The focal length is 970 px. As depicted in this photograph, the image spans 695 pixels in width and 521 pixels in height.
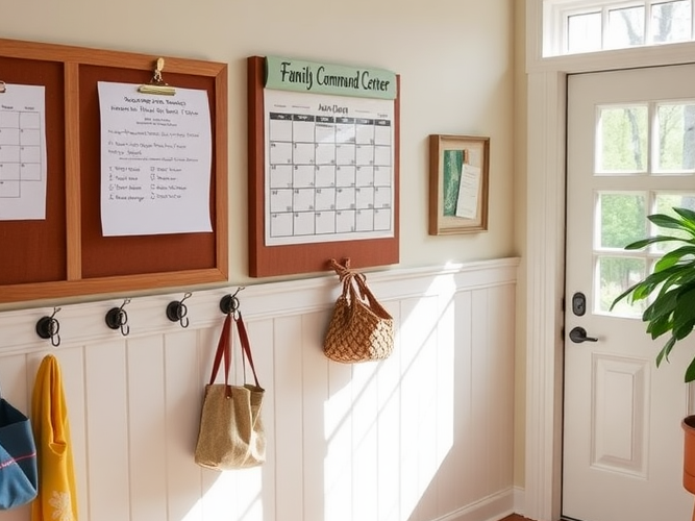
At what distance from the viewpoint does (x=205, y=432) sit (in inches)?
105

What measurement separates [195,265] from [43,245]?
466mm

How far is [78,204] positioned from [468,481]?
2.05 meters

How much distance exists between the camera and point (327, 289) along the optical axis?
3.08 m

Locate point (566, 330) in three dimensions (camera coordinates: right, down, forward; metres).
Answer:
(0.86, 0.28, 3.83)

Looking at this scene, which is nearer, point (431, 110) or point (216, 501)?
point (216, 501)

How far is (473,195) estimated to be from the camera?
11.9 feet

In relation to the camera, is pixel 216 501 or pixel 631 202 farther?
pixel 631 202

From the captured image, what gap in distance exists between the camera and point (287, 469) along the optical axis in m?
3.01

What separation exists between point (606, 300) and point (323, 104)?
1.43 m

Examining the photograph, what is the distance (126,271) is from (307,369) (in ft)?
2.47

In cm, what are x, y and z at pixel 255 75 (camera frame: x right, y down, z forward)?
(-27, -53, 279)

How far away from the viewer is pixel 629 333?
3650 mm

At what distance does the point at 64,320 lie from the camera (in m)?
2.39

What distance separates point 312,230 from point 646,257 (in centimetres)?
134

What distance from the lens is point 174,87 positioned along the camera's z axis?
8.51 ft

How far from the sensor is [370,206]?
3.20m

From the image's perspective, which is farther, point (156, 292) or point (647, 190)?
point (647, 190)

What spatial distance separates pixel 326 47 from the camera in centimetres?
304

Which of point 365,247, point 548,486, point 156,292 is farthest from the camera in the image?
point 548,486

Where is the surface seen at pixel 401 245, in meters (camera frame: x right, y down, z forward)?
(0.19, -0.05, 3.38)

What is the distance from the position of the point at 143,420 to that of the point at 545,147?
196 centimetres

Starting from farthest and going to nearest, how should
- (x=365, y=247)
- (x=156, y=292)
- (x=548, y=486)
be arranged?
(x=548, y=486) > (x=365, y=247) > (x=156, y=292)
